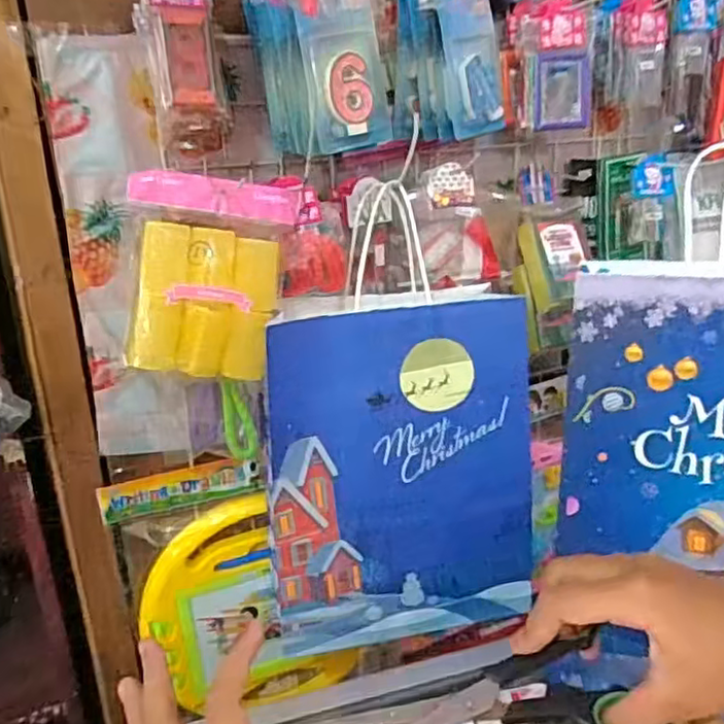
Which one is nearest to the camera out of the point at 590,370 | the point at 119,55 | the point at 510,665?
the point at 510,665

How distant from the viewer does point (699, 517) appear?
0.508 metres

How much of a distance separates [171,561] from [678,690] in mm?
561

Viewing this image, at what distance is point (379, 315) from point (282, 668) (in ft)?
1.571

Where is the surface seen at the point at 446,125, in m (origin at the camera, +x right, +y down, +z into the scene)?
(0.081, -0.227, 0.653)

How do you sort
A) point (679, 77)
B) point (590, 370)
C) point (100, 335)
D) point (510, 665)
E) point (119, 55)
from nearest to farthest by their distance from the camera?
point (510, 665)
point (590, 370)
point (119, 55)
point (100, 335)
point (679, 77)

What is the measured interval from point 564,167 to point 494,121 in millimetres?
187

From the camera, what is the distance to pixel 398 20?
638 mm

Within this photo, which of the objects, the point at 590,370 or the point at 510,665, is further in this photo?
the point at 590,370

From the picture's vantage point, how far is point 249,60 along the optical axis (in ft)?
2.063

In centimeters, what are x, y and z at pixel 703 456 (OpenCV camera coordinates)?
(24.8, 6.9, 50.0)

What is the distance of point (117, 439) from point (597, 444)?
0.459m

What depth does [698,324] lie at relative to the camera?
0.483m

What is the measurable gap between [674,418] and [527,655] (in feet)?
0.780

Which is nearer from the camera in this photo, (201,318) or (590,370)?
(590,370)

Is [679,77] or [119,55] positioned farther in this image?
[679,77]

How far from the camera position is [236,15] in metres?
0.608

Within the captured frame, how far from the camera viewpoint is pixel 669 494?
20.12 inches

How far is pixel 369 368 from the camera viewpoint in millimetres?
626

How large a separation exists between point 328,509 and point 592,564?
337 mm

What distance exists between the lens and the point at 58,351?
0.648 m

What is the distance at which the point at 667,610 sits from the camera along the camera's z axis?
0.308 meters

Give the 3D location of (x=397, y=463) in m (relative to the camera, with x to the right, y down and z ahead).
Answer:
(0.033, 0.097, 0.651)
